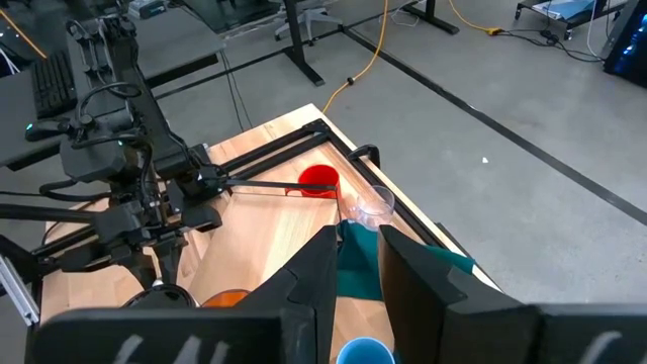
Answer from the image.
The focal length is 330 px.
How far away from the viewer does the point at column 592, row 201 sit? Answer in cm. The camera is 168.9 cm from the point at column 592, row 201.
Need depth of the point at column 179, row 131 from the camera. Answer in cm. Maybe 250.5 cm.
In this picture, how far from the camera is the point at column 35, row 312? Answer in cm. Depth: 64.6 cm.
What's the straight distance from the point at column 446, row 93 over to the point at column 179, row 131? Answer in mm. Estimated: 2046 mm.
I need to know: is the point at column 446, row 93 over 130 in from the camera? no
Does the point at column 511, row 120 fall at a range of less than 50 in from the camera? no
